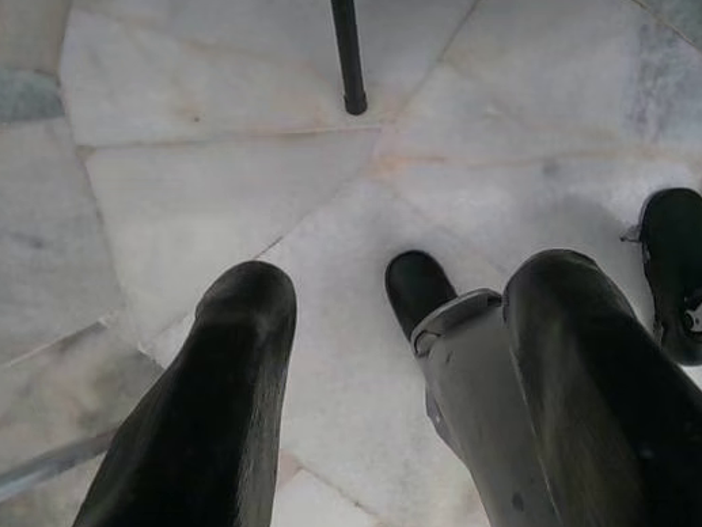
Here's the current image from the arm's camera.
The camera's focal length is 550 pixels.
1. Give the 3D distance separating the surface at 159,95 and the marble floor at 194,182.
About 4.3 in.
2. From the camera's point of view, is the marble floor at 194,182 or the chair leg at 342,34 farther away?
The marble floor.
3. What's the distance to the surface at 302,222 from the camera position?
About 24.8 in.
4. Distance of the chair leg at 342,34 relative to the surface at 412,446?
About 17.7 in.
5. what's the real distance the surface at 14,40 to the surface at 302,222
About 15.8 in.
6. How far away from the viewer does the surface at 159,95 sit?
About 24.8 in.
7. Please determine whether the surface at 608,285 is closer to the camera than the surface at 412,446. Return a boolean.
True
